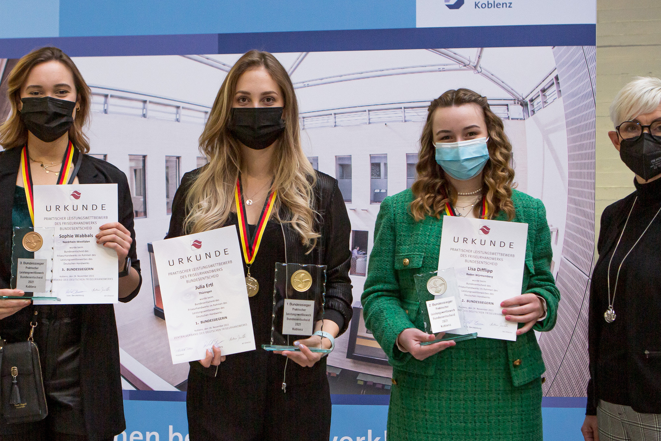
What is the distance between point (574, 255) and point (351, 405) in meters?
1.25

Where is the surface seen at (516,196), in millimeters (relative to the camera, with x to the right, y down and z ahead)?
(506, -66, 2181)

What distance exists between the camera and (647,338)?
197 cm

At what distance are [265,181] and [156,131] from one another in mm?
1808

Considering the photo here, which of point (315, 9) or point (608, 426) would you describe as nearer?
point (608, 426)

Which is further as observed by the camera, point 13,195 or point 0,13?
point 0,13

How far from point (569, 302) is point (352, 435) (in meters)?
1.18

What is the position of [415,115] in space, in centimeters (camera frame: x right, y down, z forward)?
(39, -49, 365)

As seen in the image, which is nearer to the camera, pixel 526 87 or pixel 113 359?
pixel 113 359

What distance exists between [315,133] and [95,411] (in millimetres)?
2053

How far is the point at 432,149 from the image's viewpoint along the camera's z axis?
217cm

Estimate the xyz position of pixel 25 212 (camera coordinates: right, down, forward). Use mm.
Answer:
(-794, -22, 1944)

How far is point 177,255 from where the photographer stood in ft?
6.17

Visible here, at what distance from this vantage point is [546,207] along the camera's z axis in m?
3.70

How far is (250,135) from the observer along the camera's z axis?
1.99 metres

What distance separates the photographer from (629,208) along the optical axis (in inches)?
84.6

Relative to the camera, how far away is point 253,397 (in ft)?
6.25

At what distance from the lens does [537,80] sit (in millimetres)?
3612

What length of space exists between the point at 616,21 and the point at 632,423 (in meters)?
4.13

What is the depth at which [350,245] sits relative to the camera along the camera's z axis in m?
3.17

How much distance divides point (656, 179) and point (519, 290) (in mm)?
447
